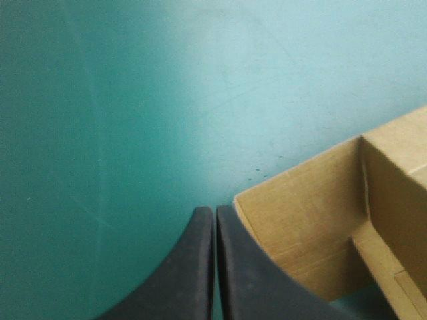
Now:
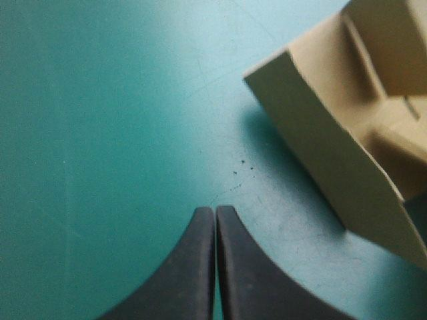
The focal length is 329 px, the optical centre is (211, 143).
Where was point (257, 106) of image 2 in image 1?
[274, 121]
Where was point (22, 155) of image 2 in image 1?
[61, 149]
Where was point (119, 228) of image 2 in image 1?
[144, 221]
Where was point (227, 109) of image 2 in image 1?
[247, 123]
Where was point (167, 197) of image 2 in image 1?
[188, 198]
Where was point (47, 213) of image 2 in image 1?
[81, 203]
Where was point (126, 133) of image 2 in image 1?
[155, 137]
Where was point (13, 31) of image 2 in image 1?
[57, 34]
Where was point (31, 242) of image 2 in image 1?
[66, 227]
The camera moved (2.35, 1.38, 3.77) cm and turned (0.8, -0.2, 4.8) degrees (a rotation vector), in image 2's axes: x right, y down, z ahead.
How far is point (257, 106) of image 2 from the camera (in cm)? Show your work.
Match in image 1: (274, 121)
Lens distortion: small
With the camera's turn undone = (274, 121) rotated by (-0.8, 0.2, -4.8) degrees = (273, 120)
Disparity in x = 273 - 257 = 16 px
Pixels from centre = 273 - 211 = 62 px
Depth = (focal length × move right - pixels from centre × move ahead) / disparity = (329 × 2.35 - 62 × 3.77) / 16 = (773.15 - 233.74) / 16 = 539.41 / 16 = 33.7 cm
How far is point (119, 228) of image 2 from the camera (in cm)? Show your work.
Match in image 1: (144, 221)
Lens distortion: small
With the camera's turn undone = (144, 221) rotated by (-0.8, 0.2, -4.8) degrees = (152, 231)
Disparity in x = 152 - 119 = 33 px
Pixels from centre = 152 - 211 = -59 px
Depth = (focal length × move right - pixels from centre × move ahead) / disparity = (329 × 2.35 - (-59) × 3.77) / 33 = (773.15 - (-222.43)) / 33 = 995.58 / 33 = 30.2 cm
